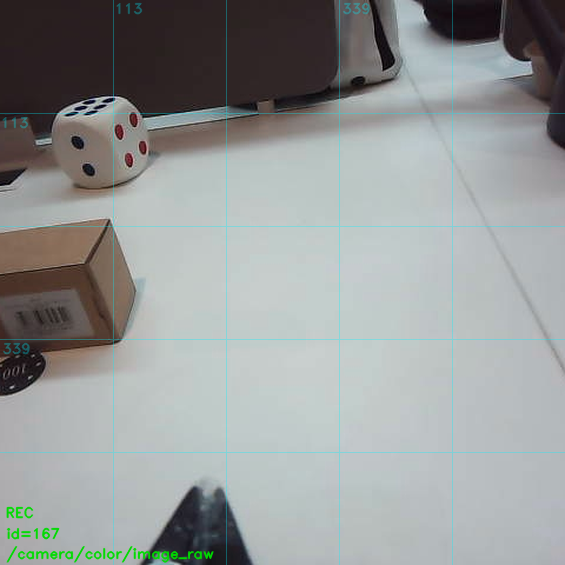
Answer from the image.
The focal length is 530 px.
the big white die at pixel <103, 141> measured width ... 0.110 meters.
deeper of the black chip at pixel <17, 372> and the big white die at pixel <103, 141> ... The big white die.
